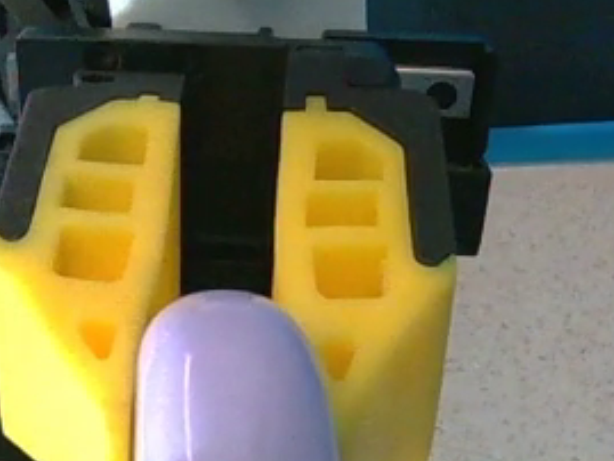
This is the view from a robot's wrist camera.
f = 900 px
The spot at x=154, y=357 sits 9.2 centimeters from the camera.
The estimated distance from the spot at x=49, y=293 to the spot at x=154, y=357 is 3.0 centimeters.
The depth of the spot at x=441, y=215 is 13.1 centimeters.
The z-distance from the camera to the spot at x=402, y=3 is 76.3 centimeters.
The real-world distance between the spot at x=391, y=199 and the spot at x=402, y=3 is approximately 66.1 centimeters.
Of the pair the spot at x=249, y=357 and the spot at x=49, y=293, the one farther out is the spot at x=49, y=293.
